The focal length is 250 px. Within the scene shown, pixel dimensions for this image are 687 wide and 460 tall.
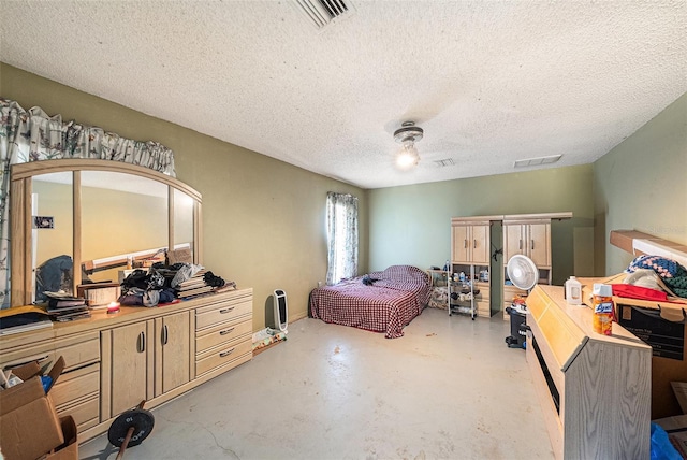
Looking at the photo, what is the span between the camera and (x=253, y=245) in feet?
10.8

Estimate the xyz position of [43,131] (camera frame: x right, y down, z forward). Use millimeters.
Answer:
(-2081, -681, 1734)

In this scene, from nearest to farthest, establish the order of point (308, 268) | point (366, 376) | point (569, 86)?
1. point (569, 86)
2. point (366, 376)
3. point (308, 268)

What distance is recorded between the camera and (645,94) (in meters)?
1.88

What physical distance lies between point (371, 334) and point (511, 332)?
1.72 m

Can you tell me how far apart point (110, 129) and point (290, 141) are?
61.7 inches

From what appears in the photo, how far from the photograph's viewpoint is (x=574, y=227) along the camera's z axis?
3.90m

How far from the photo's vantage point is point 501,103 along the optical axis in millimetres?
2045

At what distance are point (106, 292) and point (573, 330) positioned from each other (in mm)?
3115

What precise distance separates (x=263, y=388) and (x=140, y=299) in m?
1.26

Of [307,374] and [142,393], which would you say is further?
[307,374]

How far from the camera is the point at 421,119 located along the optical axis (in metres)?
2.32

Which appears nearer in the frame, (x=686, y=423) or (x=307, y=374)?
(x=686, y=423)

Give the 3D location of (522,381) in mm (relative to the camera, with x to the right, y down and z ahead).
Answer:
(1627, 1373, 2277)

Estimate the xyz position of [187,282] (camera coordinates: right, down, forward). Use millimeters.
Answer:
(-1395, 465, 2234)

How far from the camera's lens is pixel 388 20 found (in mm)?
1256

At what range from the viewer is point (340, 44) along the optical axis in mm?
1411

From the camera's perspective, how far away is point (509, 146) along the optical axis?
3.06 meters

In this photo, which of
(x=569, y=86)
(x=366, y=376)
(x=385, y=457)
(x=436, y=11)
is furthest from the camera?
(x=366, y=376)

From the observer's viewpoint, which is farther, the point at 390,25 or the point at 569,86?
the point at 569,86

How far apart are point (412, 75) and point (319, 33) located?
69 centimetres

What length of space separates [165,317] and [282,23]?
85.1 inches

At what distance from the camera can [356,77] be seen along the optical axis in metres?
1.70
